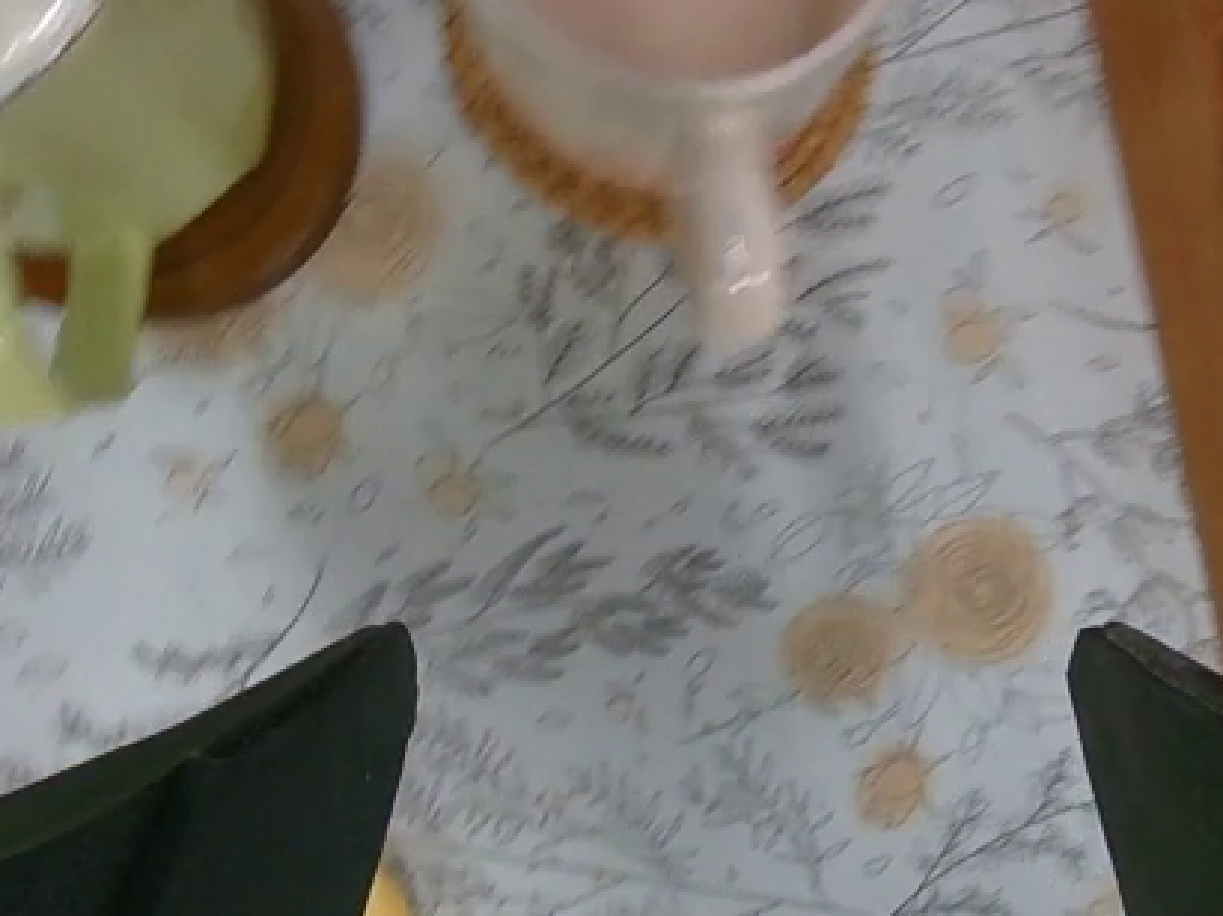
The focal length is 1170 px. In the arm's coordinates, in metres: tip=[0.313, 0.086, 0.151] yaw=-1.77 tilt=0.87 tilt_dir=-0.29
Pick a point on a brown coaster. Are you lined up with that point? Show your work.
Brown coaster: at (590, 197)
Where the gripper would land if it went straight down: (689, 581)
Gap right in the picture ≈ -0.024 m
Gap up in the picture ≈ 0.096 m
Picture right, in the arm's axes = (cos(yaw), sin(yaw)) = (cos(-1.77), sin(-1.77)) = (-0.198, -0.980)
Picture up, in the arm's axes = (-sin(yaw), cos(yaw)) = (0.980, -0.198)
Move = gap right × picture right + gap up × picture up = -0.024 × (-0.198, -0.980) + 0.096 × (0.980, -0.198) = (0.099, 0.005) m
New position = tip + move = (0.313, 0.086) + (0.099, 0.005) = (0.412, 0.091) m
Length of the move = √(0.099² + 0.005²) = 0.099 m
Lined up (within 0.02 m)? 0.099 ≥ 0.02, so no
